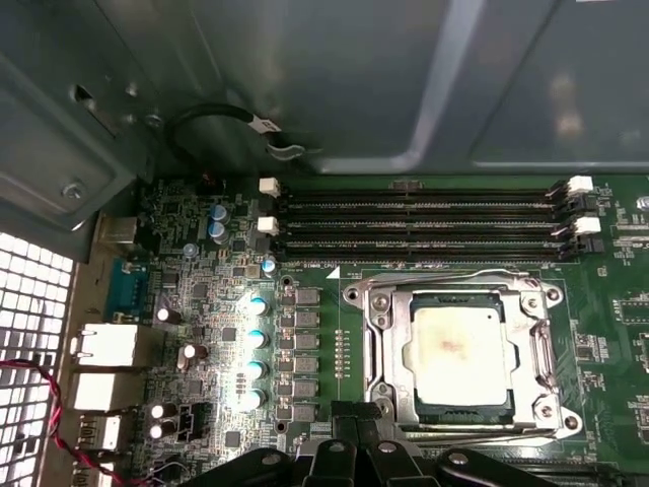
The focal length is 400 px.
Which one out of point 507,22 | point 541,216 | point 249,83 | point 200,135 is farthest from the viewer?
point 541,216

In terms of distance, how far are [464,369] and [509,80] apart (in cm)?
11.7

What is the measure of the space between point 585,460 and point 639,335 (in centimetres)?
6.2

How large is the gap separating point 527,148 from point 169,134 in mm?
161

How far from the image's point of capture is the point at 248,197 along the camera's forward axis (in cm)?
21.1

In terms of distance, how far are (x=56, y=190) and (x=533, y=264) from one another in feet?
0.668

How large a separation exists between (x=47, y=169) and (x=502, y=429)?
0.200 m

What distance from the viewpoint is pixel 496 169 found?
20.4cm

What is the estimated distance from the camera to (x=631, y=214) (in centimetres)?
19.8

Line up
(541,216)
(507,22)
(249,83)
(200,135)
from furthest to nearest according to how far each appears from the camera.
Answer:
(541,216) → (200,135) → (249,83) → (507,22)

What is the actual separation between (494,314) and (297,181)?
0.116m

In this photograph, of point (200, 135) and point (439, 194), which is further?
point (439, 194)

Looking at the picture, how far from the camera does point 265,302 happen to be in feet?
0.618

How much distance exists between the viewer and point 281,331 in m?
0.190

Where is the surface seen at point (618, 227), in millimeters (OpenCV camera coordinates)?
(146, -11, 196)

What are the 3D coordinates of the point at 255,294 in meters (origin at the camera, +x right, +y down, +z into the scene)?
(-0.033, 0.022, 0.196)

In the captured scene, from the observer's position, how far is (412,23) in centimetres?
12.4

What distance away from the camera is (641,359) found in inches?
7.04

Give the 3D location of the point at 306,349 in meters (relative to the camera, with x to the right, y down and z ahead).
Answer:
(-0.007, 0.046, 0.184)

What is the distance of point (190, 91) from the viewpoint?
153 mm

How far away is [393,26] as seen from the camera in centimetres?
12.5

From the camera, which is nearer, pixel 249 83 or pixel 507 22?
pixel 507 22

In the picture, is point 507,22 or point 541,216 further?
point 541,216
